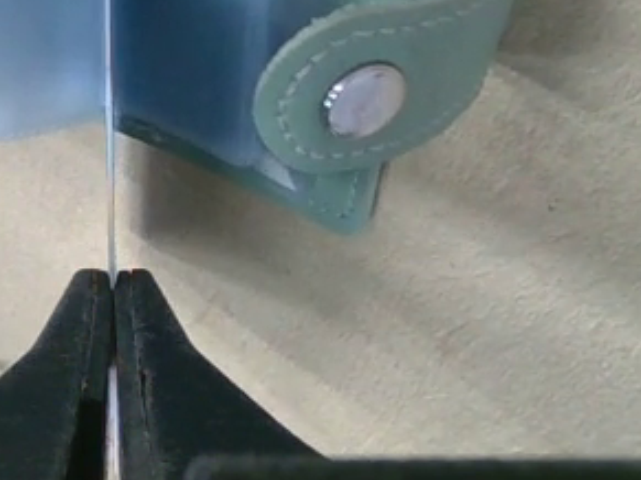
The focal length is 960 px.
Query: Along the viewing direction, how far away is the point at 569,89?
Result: about 13.4 centimeters
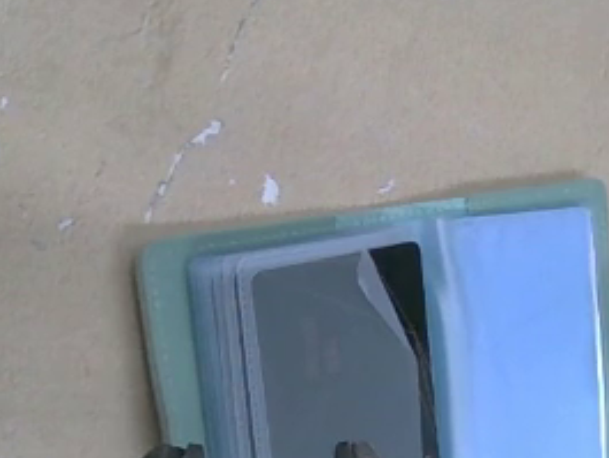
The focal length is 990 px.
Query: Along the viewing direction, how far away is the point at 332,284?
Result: about 23.5 centimeters
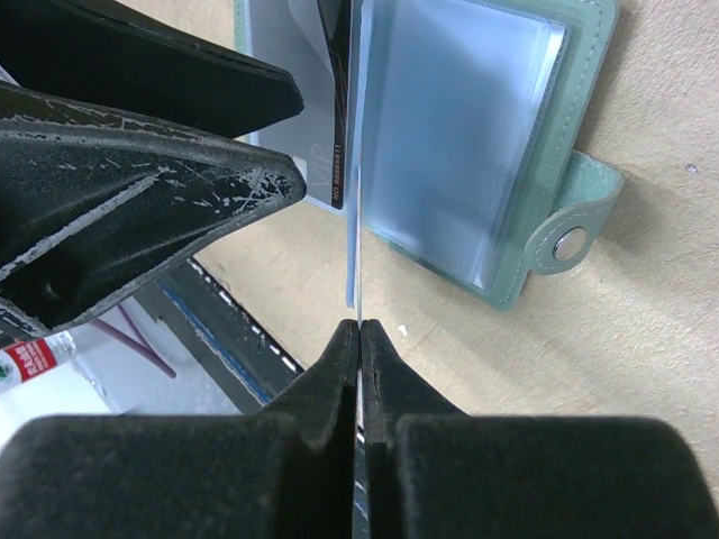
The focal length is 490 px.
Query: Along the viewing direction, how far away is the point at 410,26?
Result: about 15.4 centimeters
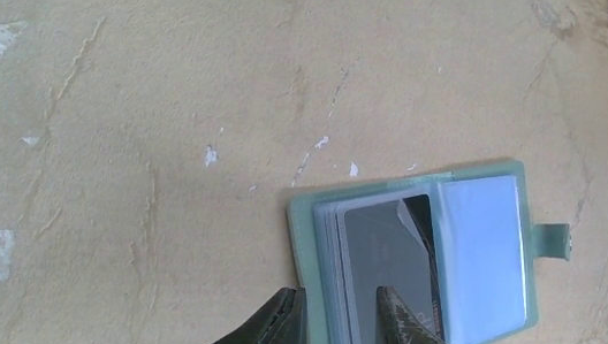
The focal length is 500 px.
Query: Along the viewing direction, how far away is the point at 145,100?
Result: about 20.8 centimeters
